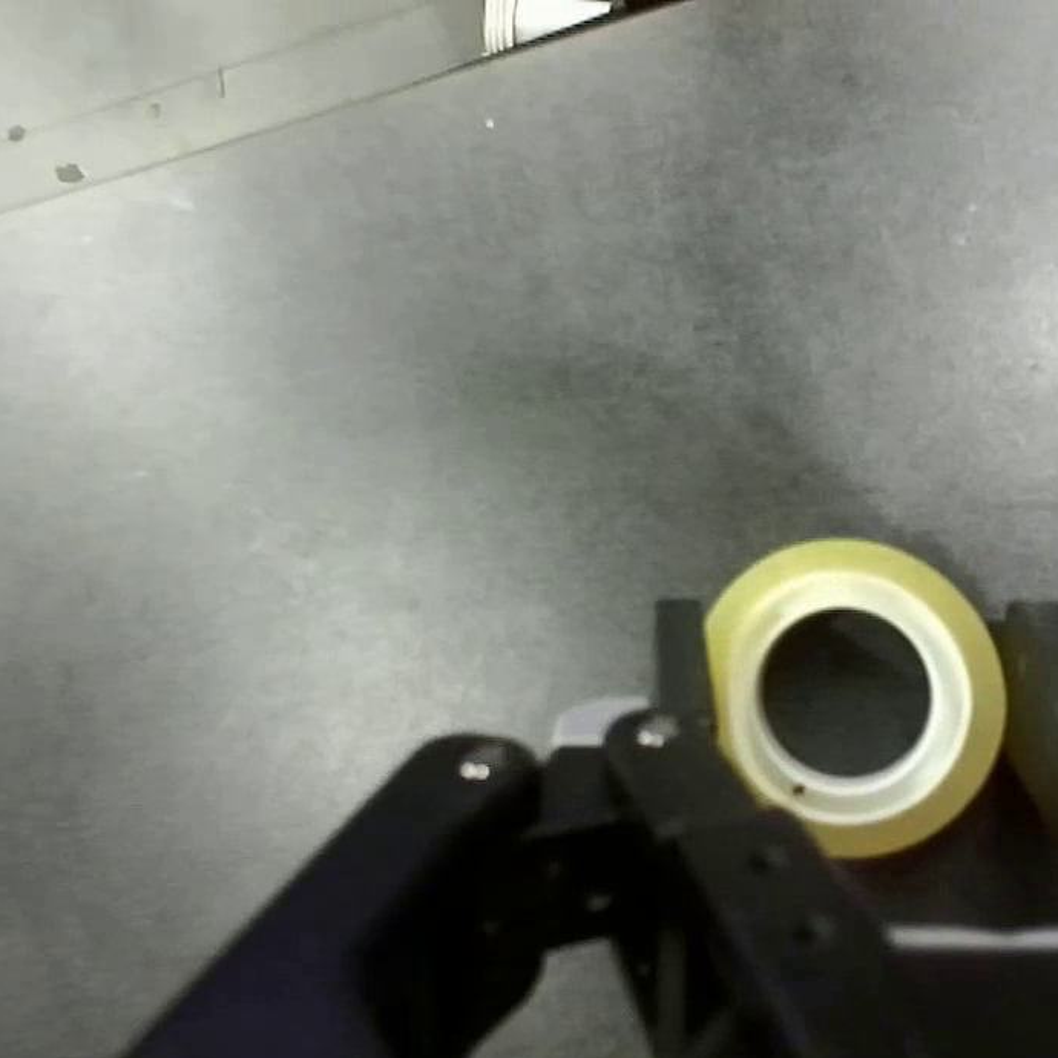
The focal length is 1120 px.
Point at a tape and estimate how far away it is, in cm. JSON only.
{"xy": [873, 814], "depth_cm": 16.1}
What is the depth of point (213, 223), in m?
0.21
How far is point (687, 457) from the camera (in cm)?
18.6
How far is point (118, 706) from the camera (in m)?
0.20
